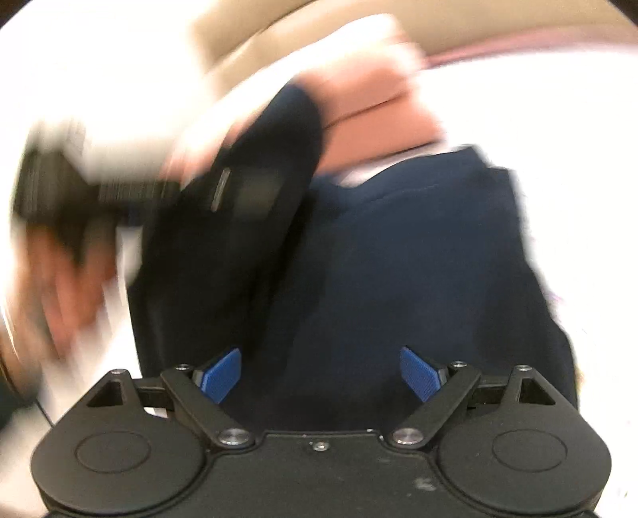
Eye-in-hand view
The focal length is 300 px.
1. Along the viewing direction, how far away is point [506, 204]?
22.4 cm
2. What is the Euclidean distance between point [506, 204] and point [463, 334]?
13.4 cm
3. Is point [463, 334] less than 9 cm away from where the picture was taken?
No
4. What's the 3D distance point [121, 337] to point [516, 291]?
62.4 cm
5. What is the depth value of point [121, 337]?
47.7 cm
